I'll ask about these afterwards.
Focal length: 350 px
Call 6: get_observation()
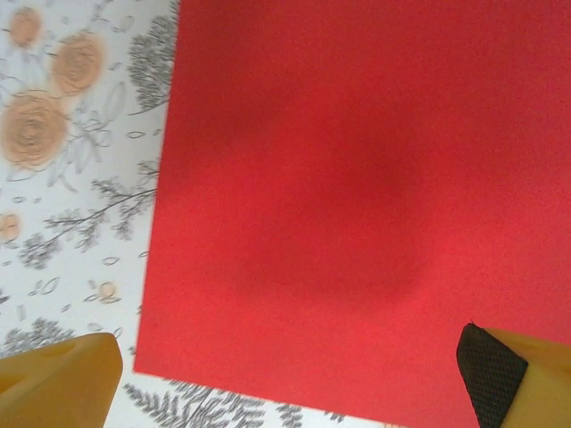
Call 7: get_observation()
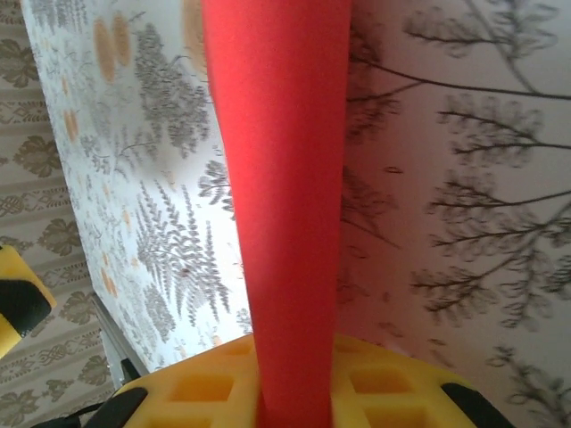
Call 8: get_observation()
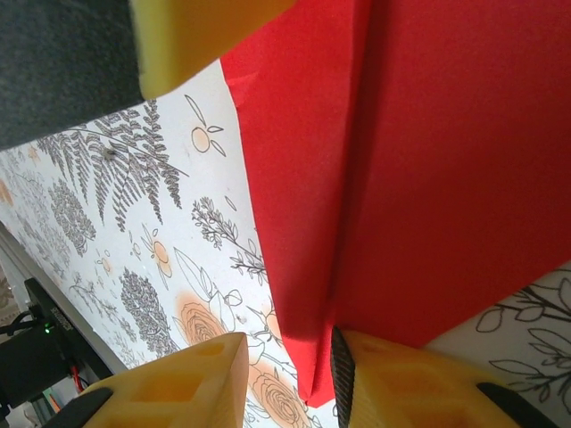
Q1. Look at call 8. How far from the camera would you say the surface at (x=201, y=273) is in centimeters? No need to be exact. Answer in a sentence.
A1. It's roughly 14 cm from the lens.

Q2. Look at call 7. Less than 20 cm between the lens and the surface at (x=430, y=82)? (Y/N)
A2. Y

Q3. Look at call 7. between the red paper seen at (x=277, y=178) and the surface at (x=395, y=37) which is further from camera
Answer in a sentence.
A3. The surface at (x=395, y=37), it's more distant.

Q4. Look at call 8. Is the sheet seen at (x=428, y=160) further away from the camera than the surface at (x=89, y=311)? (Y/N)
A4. N

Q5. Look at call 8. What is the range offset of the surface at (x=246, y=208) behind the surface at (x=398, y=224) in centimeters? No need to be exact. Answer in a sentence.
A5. My estimate is 3 cm.

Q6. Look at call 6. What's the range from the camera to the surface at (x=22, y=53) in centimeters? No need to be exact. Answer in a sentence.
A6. That's 18 cm.

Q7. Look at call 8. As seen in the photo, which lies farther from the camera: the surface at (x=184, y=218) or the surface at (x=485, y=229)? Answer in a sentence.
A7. I'd go with the surface at (x=184, y=218).

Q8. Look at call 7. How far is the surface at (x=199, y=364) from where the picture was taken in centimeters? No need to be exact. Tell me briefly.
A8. Roughly 7 cm.

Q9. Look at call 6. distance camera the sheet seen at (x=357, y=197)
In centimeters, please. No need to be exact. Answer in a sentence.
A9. It's about 15 cm away.

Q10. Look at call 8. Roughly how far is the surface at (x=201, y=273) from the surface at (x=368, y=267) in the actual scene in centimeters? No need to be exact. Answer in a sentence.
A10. They're about 8 cm apart.

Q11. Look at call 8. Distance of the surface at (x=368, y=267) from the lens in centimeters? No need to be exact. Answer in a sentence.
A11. I'd say 8 cm.

